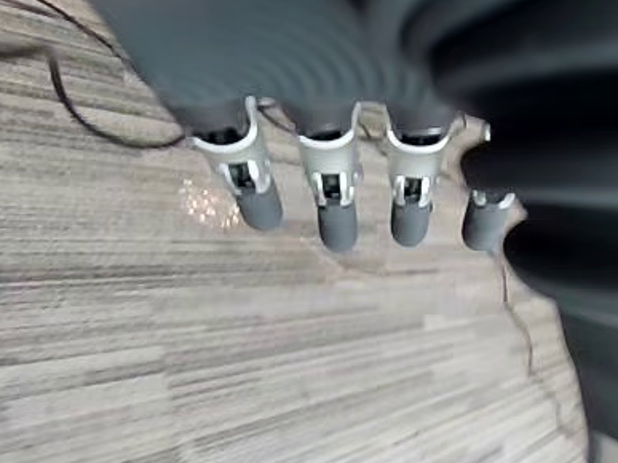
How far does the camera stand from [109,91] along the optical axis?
0.74 meters

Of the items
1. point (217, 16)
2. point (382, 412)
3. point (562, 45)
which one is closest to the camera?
point (562, 45)

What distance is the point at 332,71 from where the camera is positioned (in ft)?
0.36

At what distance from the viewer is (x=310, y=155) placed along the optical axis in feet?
0.54

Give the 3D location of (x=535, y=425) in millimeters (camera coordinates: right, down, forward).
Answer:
(593, 507, 1137)

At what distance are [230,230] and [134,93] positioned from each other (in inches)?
8.83

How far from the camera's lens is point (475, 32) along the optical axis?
0.11m

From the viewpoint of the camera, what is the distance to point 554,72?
98mm

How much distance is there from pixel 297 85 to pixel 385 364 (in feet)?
2.78

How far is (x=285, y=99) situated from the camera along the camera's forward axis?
110 millimetres

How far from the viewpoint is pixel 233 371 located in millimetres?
724

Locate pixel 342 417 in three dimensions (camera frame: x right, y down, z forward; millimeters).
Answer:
(56, 323, 803)

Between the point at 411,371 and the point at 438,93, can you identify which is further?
the point at 411,371

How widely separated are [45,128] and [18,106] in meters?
0.03

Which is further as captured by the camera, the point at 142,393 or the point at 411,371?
the point at 411,371

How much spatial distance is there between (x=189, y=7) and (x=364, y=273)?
0.82 m

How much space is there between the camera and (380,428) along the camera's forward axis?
841 mm

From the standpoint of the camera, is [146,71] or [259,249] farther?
[259,249]

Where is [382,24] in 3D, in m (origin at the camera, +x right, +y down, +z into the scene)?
(0.017, -0.046, 0.115)

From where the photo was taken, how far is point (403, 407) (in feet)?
2.90

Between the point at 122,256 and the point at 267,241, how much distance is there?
0.22 meters

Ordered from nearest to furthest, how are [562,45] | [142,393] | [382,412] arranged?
[562,45]
[142,393]
[382,412]

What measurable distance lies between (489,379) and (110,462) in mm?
811
